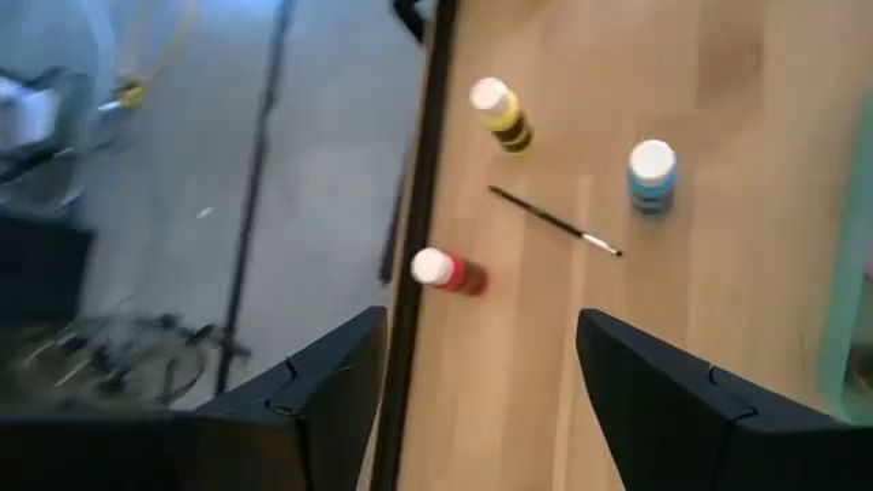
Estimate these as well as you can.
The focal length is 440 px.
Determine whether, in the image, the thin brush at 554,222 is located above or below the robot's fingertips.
Above.
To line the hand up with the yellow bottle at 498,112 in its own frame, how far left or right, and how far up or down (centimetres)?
Right: 3.6 cm; up: 3.8 cm.
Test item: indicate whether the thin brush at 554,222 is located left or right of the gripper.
Right.
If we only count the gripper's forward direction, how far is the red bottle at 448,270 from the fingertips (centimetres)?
About 22.6 cm.
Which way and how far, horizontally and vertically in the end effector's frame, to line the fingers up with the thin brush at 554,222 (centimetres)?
Right: 9.3 cm; down: 6.0 cm.
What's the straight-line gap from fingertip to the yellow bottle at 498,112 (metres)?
About 0.283 m.
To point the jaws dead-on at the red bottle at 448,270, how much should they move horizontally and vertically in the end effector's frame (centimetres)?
Left: 0.5 cm; down: 7.9 cm.
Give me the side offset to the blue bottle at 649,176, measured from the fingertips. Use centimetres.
Right: 12.7 cm.
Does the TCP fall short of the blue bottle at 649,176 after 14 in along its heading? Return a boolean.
False
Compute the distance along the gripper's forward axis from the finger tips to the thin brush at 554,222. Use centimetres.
About 29.3 cm.
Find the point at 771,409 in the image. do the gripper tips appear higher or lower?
Higher.
